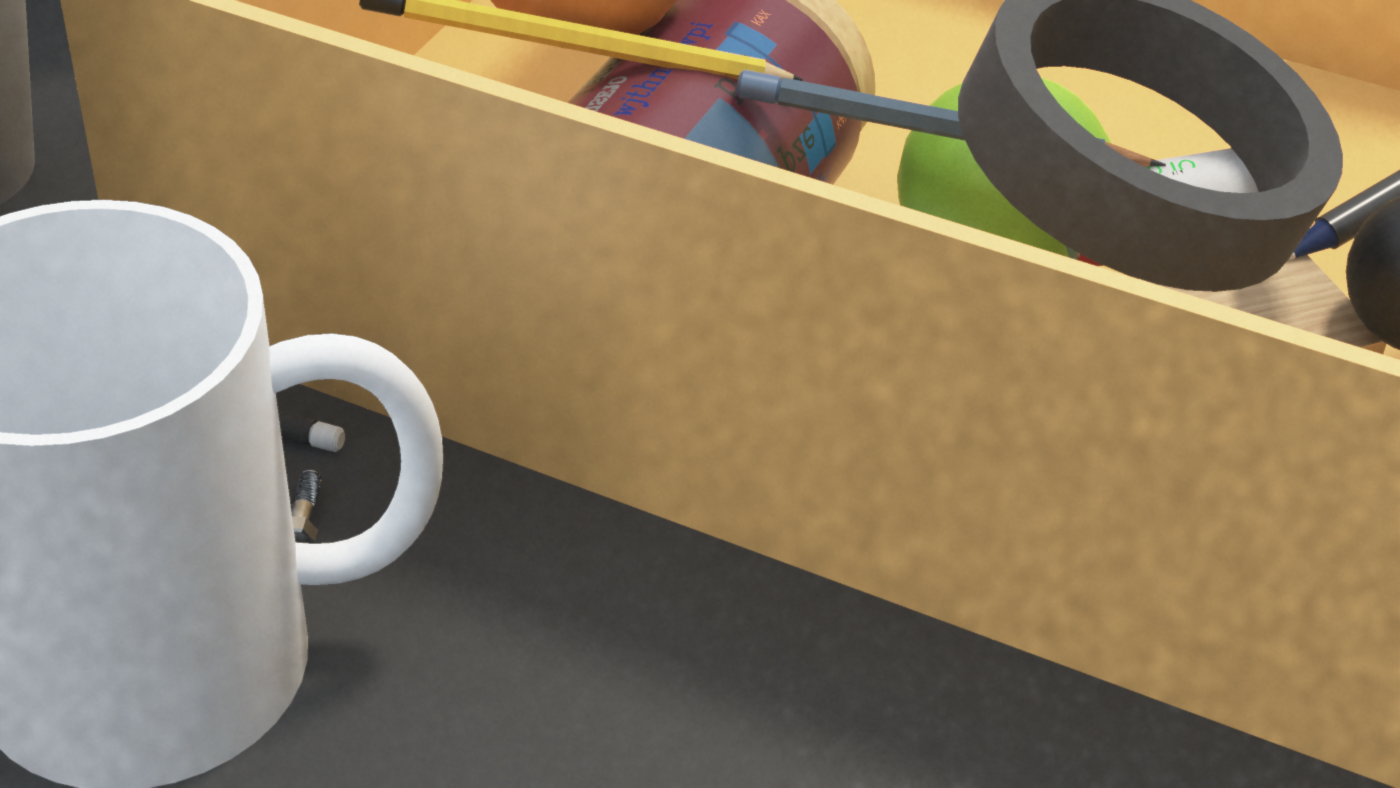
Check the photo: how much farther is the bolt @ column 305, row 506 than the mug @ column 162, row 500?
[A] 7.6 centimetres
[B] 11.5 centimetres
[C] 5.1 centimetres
[B]
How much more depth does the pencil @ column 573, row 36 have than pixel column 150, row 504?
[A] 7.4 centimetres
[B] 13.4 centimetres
[B]
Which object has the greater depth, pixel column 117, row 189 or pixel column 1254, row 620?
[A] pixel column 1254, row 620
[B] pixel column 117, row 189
[B]
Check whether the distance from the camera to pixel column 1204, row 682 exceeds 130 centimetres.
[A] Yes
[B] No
[B]
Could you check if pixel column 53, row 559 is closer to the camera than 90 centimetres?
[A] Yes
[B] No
[A]
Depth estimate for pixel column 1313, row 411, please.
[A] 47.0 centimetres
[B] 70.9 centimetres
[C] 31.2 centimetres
[A]
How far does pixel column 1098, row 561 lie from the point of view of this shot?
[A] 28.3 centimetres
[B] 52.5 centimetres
[B]
